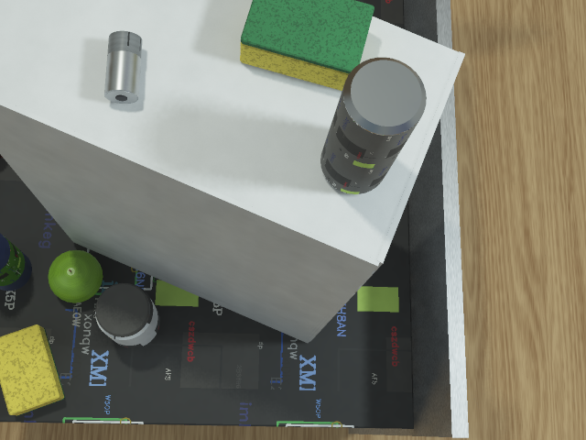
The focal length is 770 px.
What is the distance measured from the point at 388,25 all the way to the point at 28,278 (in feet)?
2.285

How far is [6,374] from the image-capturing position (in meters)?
1.037

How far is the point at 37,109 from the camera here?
0.603m

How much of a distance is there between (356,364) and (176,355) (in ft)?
0.850

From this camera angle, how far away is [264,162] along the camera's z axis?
60.6 cm

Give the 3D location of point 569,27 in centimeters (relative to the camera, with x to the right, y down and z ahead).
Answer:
(72.5, -50.6, 203.2)

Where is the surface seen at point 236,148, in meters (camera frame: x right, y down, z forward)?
(-0.044, -0.056, 0.607)

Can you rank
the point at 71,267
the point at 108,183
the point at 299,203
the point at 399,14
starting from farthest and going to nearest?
the point at 399,14, the point at 71,267, the point at 108,183, the point at 299,203

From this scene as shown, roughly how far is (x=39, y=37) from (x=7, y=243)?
0.454 m

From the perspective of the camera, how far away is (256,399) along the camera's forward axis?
1094 mm

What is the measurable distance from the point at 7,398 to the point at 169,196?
53.2cm

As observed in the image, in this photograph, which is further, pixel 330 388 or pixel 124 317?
pixel 330 388

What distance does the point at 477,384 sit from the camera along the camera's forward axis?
1768 millimetres

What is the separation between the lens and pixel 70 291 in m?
1.054

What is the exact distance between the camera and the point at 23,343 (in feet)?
3.442

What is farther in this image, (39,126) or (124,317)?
(124,317)

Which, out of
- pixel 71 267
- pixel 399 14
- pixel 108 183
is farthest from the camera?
pixel 399 14

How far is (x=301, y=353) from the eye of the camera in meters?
1.116

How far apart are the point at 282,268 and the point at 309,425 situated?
1.430ft

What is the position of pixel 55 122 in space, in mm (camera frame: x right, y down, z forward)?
(-185, -76, 601)

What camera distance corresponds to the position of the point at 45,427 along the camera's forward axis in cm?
167.0

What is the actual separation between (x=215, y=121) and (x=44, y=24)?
0.160 metres

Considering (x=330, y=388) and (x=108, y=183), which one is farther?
(x=330, y=388)
